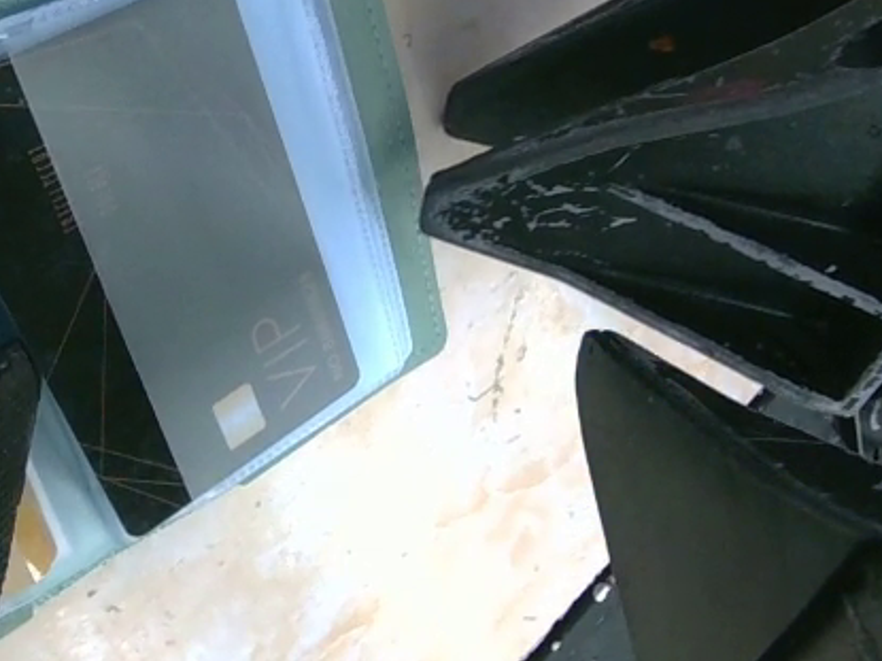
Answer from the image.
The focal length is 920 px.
the black credit card - width: 6 centimetres
depth to the black credit card: 16 centimetres
